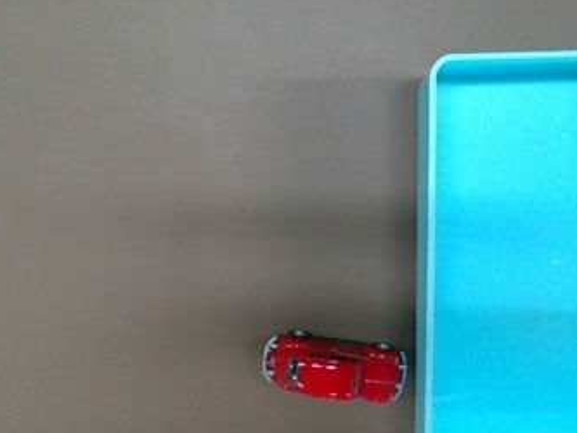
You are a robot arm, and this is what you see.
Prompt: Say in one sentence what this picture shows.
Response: The picture shows a red toy car next to a bright blue tray on a brownish surface, seen from above.

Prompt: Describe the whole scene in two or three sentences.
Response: A small red toy car lies on a plain brown-grey surface. To its right is a bright blue tray or box with a raised rim, only partly in view. The rest of the surface is empty apart from some soft shadows.

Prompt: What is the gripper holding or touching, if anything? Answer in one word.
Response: Nothing

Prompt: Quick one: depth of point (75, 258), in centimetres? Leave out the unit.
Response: 54.9

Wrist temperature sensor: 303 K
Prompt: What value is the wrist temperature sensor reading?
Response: The wrist temperature sensor reads 303 K.

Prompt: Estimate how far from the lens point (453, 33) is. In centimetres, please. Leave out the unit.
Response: 51.0

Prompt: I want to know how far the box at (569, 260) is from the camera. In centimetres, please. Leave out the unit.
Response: 53.8

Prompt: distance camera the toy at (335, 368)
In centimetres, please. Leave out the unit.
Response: 51.4

